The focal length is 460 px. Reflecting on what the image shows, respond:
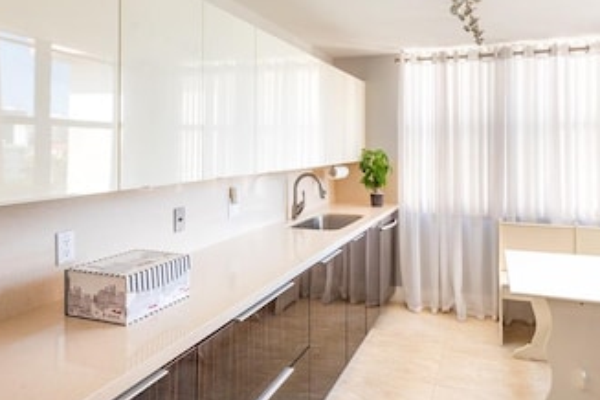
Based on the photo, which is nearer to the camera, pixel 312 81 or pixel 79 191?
pixel 79 191

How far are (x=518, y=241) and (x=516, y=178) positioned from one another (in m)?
0.51

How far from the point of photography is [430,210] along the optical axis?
4.03 metres

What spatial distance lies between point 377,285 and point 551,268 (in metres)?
1.37

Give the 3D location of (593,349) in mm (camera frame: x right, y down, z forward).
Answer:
(1573, 778, 2461)

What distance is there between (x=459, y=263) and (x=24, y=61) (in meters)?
3.53

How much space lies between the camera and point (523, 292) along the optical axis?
2.31 meters

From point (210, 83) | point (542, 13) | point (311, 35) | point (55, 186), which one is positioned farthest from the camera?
point (311, 35)

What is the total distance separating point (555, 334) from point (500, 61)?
221cm

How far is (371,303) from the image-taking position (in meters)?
3.58

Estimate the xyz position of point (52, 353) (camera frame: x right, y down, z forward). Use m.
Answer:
(-0.66, 0.40, 1.38)

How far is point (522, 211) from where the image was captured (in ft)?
12.3

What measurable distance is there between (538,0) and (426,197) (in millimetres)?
1939

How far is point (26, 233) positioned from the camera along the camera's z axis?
1618 millimetres

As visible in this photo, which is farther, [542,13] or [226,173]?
[542,13]

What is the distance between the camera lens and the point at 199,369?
152cm

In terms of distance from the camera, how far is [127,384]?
125 centimetres

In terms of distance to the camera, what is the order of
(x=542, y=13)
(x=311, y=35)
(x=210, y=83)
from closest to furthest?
1. (x=210, y=83)
2. (x=542, y=13)
3. (x=311, y=35)

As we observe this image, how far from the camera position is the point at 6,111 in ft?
3.87

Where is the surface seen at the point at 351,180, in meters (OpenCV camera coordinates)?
(0.52, -0.22, 4.44)

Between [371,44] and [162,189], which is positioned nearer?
[162,189]

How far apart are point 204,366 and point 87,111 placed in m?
0.86

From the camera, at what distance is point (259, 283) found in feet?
6.30
